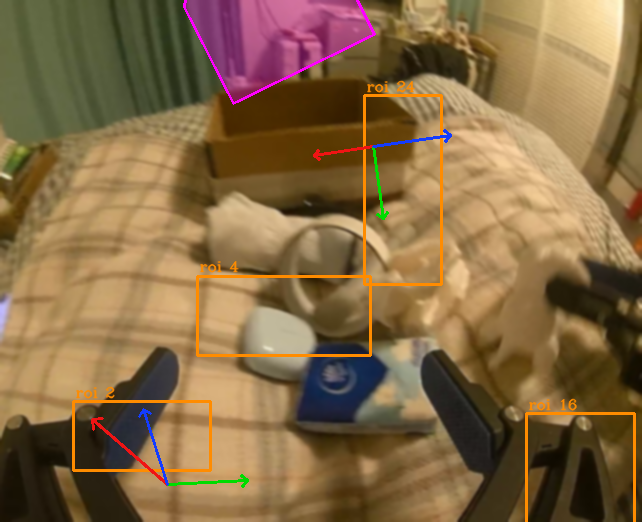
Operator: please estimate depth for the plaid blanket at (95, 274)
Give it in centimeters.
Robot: About 17.8 centimetres.
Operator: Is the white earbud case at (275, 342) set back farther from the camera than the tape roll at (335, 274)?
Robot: No.
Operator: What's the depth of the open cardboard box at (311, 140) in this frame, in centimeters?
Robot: I'd say 25.7 centimetres.
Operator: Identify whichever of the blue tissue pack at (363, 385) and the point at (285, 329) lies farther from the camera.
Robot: That would be the point at (285, 329).
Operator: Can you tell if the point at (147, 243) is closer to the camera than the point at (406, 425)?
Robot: No.
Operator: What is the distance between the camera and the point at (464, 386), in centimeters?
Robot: Looks like 7.9 centimetres.
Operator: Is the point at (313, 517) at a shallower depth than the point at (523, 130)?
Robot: Yes.
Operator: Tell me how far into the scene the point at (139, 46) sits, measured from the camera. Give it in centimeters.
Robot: Somewhere near 142.5 centimetres.
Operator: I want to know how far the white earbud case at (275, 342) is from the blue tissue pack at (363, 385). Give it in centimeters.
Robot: Looks like 5.9 centimetres.
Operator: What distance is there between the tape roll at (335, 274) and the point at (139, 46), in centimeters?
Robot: It comes to 238.4 centimetres.
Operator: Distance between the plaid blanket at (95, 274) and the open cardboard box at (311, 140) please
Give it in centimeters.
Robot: 21.9 centimetres
